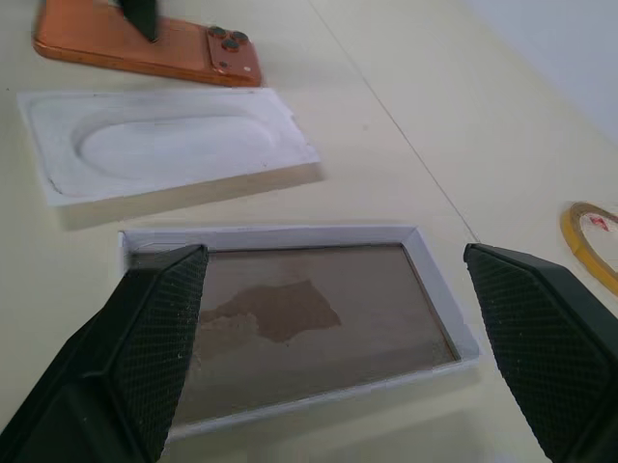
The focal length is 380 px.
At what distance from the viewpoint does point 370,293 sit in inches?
9.09

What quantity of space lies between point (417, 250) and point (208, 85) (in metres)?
0.205

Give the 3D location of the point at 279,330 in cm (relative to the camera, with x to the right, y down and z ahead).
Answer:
(-1.2, 5.0, 19.4)

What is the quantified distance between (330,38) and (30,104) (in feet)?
1.043

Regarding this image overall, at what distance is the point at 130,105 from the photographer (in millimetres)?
261

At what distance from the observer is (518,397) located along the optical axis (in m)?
0.079

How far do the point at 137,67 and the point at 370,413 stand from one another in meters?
0.274

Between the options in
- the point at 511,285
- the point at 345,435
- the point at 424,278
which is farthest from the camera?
the point at 424,278

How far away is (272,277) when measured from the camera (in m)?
0.213

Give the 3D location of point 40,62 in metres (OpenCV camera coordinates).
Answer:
(-0.181, -0.116, 0.258)

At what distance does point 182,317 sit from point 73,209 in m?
0.153

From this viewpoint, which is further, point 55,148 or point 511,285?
point 55,148

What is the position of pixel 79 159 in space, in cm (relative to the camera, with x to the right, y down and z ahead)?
(-12.9, -4.1, 21.8)

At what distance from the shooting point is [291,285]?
0.701 ft

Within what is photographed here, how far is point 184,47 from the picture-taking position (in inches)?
11.84

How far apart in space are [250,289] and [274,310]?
0.055 ft

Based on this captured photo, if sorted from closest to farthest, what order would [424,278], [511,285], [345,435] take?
[511,285]
[345,435]
[424,278]

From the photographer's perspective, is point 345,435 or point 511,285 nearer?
point 511,285

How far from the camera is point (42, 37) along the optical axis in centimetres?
25.5

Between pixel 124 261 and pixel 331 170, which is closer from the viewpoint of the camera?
pixel 124 261

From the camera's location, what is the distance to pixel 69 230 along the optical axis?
19.0cm

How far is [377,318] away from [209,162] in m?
0.146

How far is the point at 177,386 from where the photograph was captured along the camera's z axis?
0.250 feet
